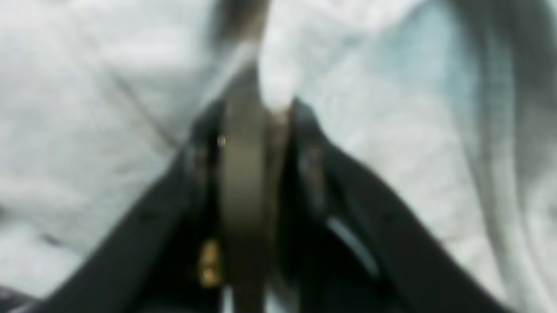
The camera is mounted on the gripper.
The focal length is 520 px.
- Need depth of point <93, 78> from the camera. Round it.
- Looks like 6 in.
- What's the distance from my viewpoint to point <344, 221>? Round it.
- The camera is 3 in from point <344, 221>.
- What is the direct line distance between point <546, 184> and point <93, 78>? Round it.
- Around 5 in, point to point.
